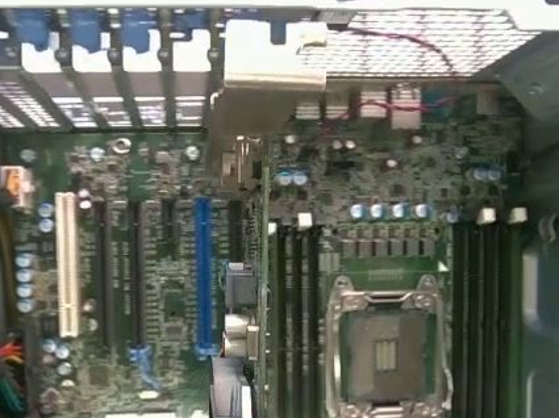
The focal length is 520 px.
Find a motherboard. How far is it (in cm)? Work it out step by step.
Pixel: (389, 222)
Edge pixels: (27, 321), (518, 308)
Span in pixels = sqrt((518 - 27)**2 + (321 - 308)**2) = 491 px
Actual span ~ 30.8 cm
Depth = focal length * actual span / span in pixels = 520 * 30.8 / 491 = 32.6 cm
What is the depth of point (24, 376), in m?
0.29
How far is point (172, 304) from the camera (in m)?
0.32
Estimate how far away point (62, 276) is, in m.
0.30
